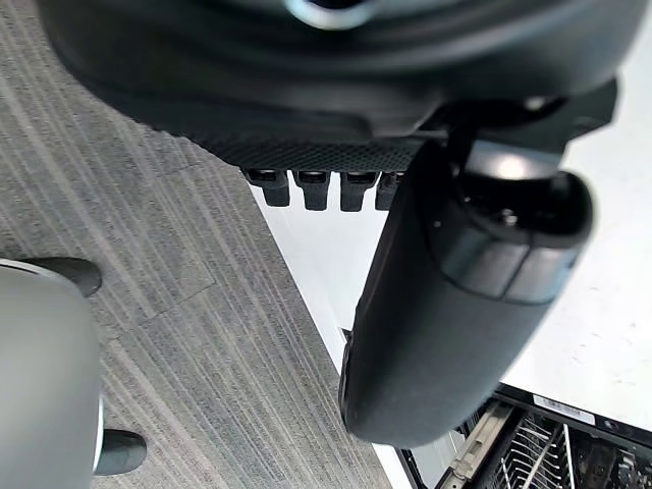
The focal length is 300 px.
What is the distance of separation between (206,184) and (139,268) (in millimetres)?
192

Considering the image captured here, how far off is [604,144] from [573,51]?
220mm

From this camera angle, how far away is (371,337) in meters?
0.054

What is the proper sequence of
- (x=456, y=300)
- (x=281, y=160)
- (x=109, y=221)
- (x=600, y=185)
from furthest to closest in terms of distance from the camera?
1. (x=109, y=221)
2. (x=600, y=185)
3. (x=281, y=160)
4. (x=456, y=300)

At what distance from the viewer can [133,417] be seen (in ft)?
1.722

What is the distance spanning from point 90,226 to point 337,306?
17.25 inches

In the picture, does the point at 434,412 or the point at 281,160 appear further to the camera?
the point at 281,160

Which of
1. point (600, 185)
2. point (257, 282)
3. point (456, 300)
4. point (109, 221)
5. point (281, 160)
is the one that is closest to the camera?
point (456, 300)

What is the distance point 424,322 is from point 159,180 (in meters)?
0.612

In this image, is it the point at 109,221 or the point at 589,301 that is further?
the point at 109,221

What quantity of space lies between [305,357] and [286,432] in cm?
17.4

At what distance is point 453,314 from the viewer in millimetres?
43

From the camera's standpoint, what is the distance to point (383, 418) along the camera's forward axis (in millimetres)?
63

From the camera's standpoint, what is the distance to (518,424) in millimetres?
371

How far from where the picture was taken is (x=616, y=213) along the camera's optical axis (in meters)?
0.211

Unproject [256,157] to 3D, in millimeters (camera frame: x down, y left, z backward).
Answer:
(-29, 25, -88)

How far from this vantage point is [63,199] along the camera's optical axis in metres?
0.461

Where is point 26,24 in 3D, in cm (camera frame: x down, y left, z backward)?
(-34.4, 46.3, -42.1)

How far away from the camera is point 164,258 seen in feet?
1.791

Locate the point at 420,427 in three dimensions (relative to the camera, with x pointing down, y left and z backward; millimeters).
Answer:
(36, -17, -65)

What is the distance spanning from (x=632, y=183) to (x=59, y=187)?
0.674m

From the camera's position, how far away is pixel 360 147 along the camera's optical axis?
7.7cm

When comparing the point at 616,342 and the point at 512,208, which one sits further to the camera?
the point at 616,342
